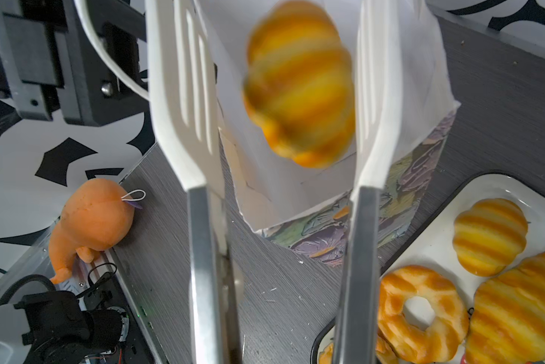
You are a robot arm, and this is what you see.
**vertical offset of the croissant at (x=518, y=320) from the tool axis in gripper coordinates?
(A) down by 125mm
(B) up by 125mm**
(A) down by 125mm

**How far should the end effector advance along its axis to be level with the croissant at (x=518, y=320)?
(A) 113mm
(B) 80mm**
(A) 113mm

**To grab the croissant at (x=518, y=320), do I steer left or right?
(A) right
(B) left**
(A) right

